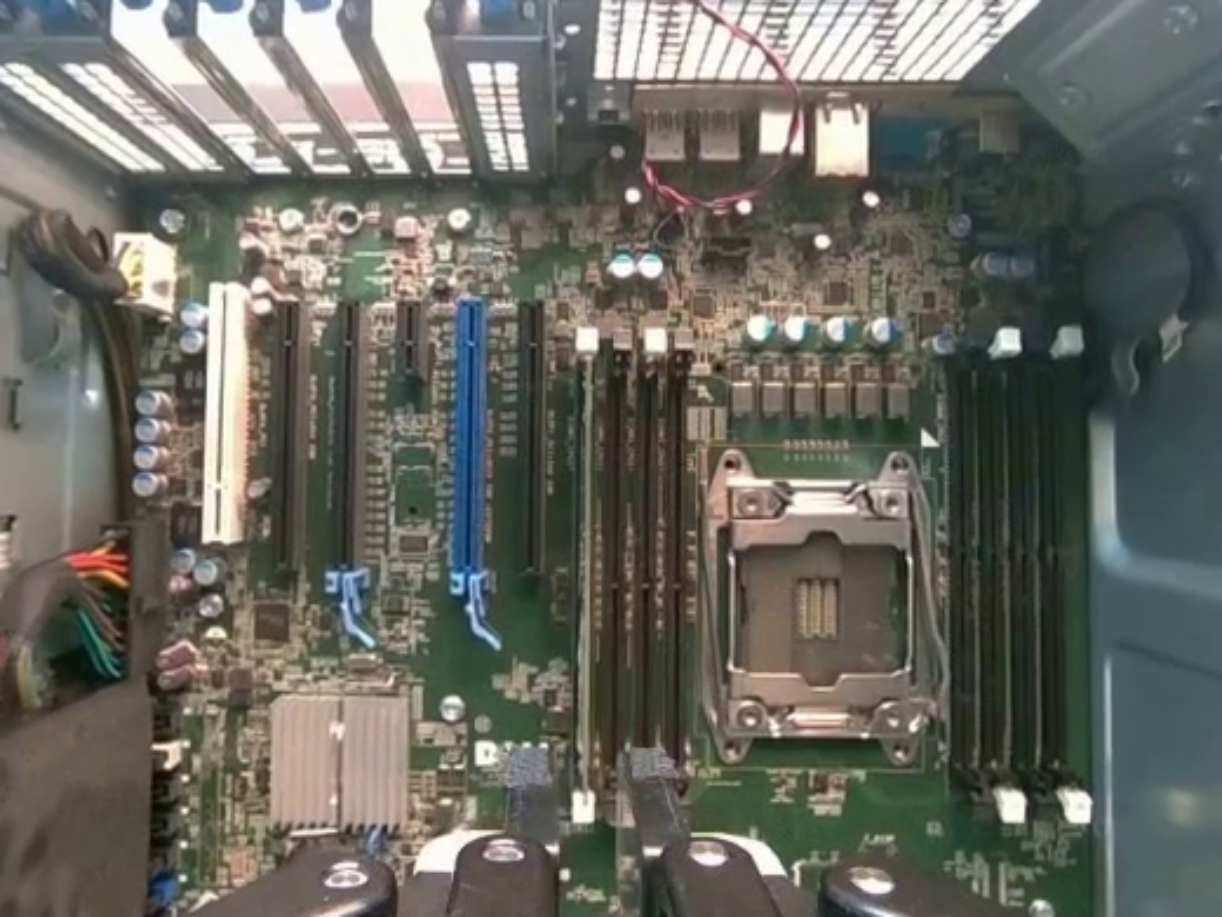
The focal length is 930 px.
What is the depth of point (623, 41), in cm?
25.8
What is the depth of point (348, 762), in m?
0.301
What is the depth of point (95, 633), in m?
0.280
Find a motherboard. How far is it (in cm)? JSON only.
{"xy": [579, 469], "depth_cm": 31.3}
